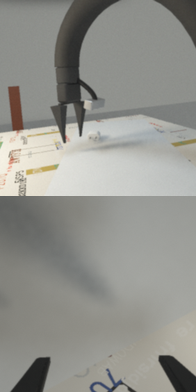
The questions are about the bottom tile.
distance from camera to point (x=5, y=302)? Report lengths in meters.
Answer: I'd estimate 0.122 meters.
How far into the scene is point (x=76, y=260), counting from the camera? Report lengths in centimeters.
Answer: That's 11.6 centimeters.
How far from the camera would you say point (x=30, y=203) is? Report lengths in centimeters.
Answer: It's roughly 10.2 centimeters from the lens.
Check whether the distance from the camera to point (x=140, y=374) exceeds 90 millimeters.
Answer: Yep.
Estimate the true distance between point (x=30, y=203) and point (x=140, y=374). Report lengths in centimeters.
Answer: About 15.1 centimeters apart.
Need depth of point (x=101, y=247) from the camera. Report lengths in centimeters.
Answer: Estimated at 11.5 centimeters.
